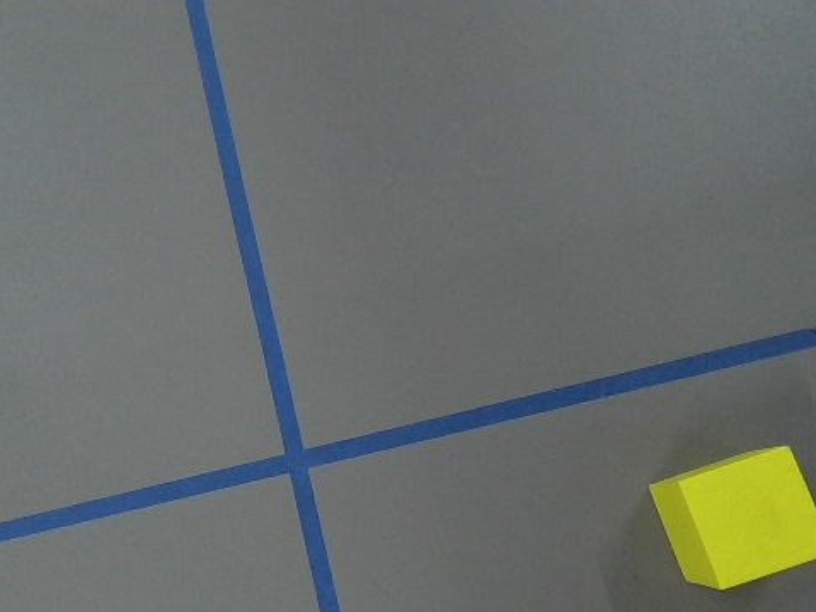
* **the yellow block width estimate (inches):** 2.6
